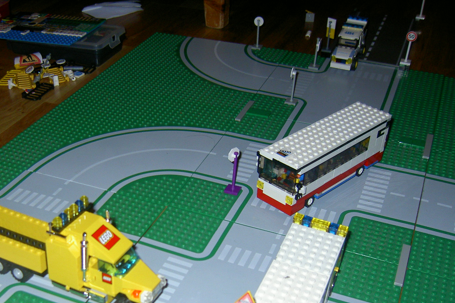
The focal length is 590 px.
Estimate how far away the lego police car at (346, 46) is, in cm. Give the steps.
Edges: (360, 17), (342, 69)
True span ≈ 9.2 cm
Apparent span = √((360 − 342)² + (69 − 17)²) = 55 px
Distance = focal length × true span / apparent span = 590 × 9.2 / 55 = 98.7 cm
